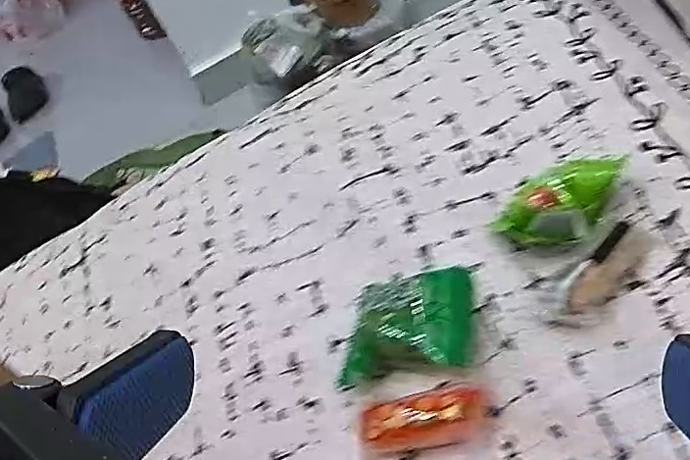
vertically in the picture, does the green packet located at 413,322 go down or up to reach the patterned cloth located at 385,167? up
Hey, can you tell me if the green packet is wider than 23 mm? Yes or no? yes
